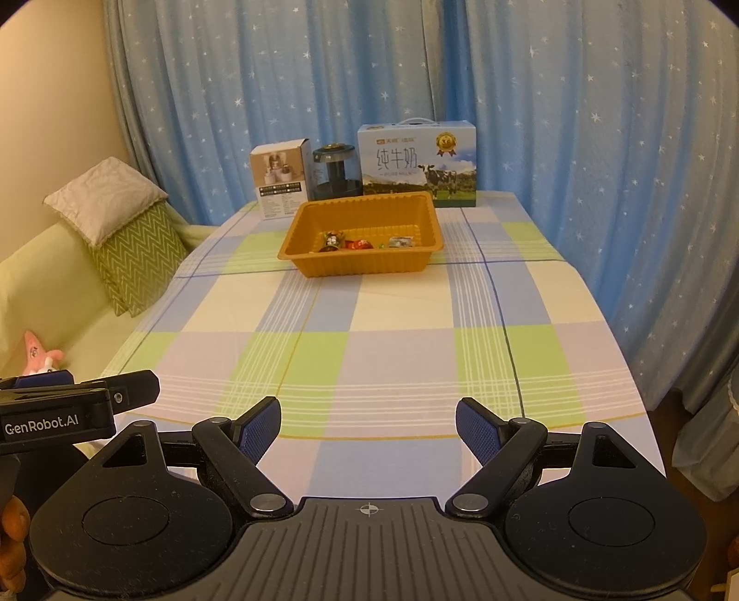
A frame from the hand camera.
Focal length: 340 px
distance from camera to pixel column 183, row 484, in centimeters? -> 5.7 centimeters
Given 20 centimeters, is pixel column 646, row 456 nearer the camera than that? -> nope
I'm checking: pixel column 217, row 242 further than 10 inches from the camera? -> yep
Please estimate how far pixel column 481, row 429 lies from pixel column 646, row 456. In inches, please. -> 13.3 inches
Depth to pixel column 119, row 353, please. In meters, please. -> 0.492 meters
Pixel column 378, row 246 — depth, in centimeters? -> 60.9 centimeters
